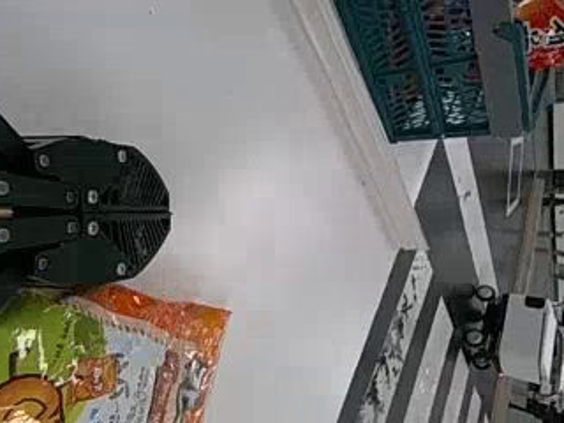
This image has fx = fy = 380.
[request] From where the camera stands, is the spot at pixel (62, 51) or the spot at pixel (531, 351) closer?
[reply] The spot at pixel (62, 51)
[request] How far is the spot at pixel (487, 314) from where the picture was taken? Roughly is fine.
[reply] ~397 cm
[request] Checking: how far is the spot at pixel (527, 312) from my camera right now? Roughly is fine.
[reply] ~362 cm
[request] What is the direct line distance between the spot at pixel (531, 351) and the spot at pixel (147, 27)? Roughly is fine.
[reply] ~416 cm
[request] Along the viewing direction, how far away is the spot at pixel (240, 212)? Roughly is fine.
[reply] ~29 cm
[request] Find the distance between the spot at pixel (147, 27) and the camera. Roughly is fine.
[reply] ~23 cm
